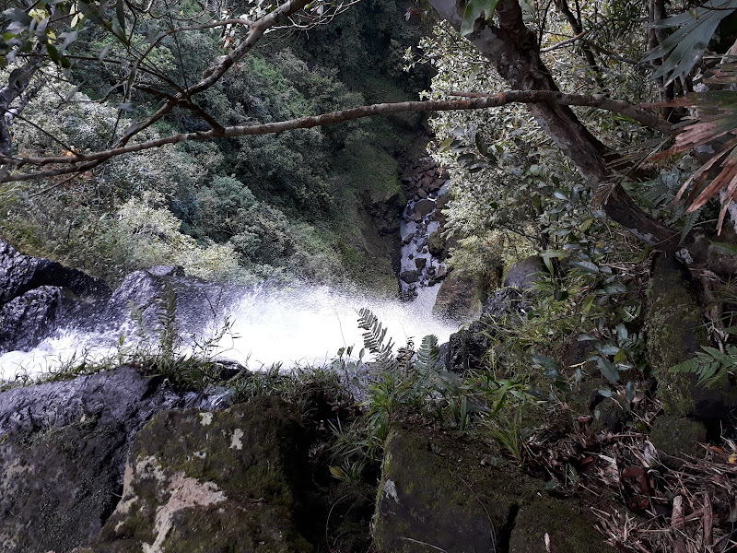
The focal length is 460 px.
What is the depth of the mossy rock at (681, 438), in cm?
176.3
